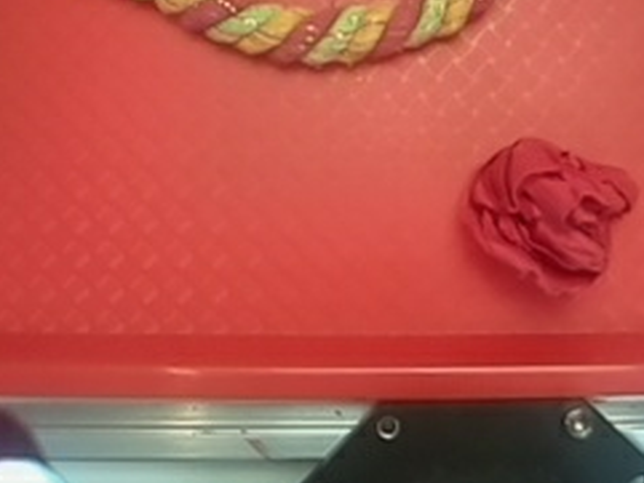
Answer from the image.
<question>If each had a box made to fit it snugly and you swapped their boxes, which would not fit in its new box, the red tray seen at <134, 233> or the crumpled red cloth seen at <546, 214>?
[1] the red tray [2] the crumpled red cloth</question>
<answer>[1] the red tray</answer>
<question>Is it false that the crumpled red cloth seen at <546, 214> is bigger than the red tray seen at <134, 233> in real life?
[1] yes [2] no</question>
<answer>[1] yes</answer>
